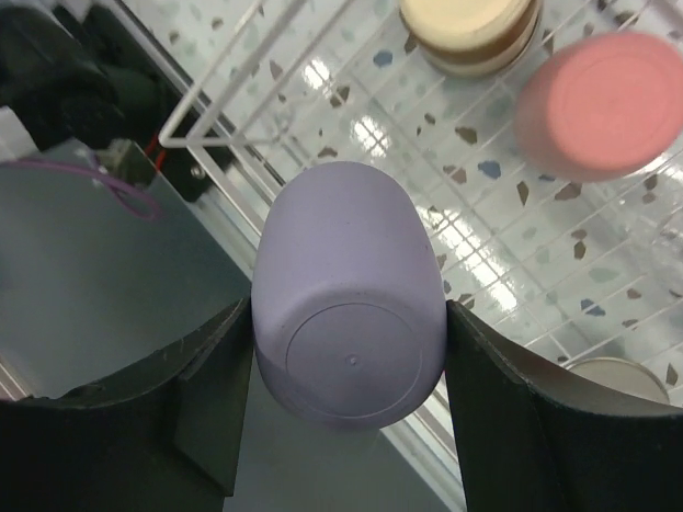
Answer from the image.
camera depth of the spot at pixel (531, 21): 0.218 meters
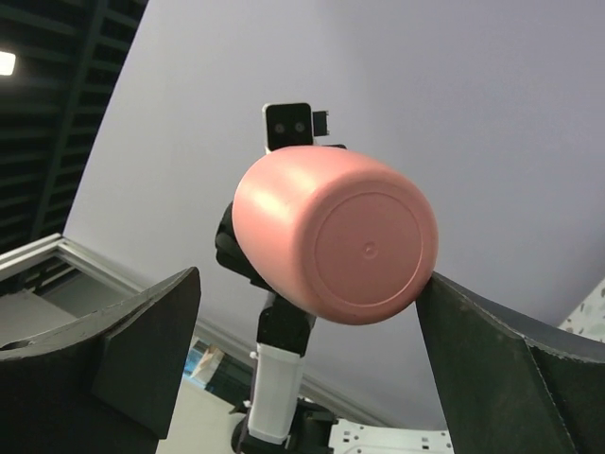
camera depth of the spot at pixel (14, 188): 2.604 meters
